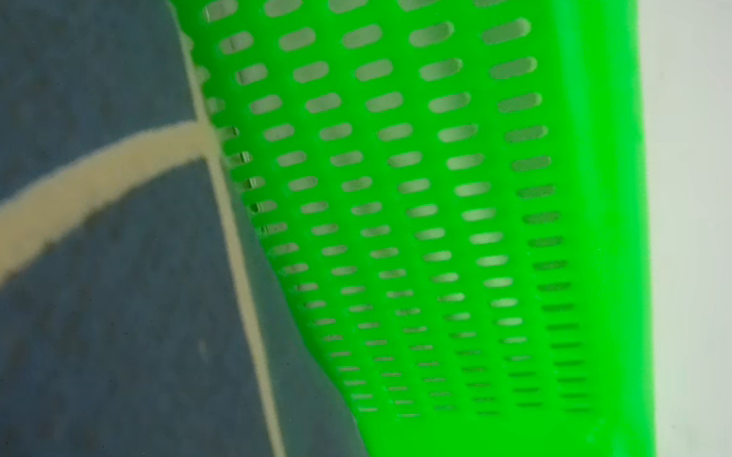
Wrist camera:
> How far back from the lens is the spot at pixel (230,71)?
It's roughly 11.5cm from the lens.
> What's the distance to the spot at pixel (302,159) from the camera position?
I'd say 12.9cm.
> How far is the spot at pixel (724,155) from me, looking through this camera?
Around 21.0cm.
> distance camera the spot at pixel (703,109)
Approximately 20.1cm.
